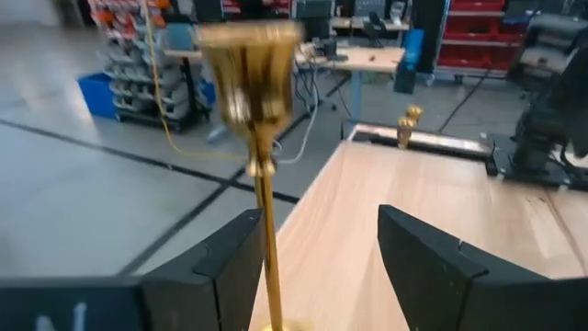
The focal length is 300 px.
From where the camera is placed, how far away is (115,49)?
2720 millimetres

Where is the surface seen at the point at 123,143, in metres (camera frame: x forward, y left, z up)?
(2.665, 1.559, 0.218)

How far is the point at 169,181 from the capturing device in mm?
2155

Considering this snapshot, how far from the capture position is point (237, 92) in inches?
3.48

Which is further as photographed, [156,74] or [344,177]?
[156,74]

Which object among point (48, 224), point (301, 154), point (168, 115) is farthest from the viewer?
point (168, 115)

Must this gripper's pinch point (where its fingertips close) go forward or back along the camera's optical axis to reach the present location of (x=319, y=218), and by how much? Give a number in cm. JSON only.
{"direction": "forward", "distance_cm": 19.6}

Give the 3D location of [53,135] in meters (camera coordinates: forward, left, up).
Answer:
(2.826, 2.332, 0.312)

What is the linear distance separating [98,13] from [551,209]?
3368 mm

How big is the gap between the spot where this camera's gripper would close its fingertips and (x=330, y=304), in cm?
14.0

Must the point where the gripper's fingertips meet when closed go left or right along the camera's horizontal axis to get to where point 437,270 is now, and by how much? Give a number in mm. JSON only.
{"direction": "right", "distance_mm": 23}

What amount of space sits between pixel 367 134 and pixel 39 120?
3.761 m

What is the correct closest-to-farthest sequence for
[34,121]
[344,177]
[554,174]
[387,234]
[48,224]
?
[387,234] < [344,177] < [554,174] < [48,224] < [34,121]

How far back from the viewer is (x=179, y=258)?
66 millimetres

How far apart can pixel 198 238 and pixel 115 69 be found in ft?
6.966

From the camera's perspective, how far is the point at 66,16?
5.494m

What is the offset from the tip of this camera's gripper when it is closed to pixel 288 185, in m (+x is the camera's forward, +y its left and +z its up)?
(2.002, 0.070, -0.102)

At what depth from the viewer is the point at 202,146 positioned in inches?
103.30

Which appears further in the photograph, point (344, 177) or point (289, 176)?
point (289, 176)

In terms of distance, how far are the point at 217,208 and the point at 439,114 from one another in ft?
8.101

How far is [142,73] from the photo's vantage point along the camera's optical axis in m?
2.650

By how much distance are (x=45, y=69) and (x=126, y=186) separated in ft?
14.067

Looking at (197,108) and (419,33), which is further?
(419,33)

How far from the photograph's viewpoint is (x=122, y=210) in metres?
1.878

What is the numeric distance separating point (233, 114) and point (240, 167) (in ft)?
7.421

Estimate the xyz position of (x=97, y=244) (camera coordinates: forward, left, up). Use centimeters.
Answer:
(162.7, 109.7, -42.0)

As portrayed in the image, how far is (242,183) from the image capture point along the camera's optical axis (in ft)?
6.978
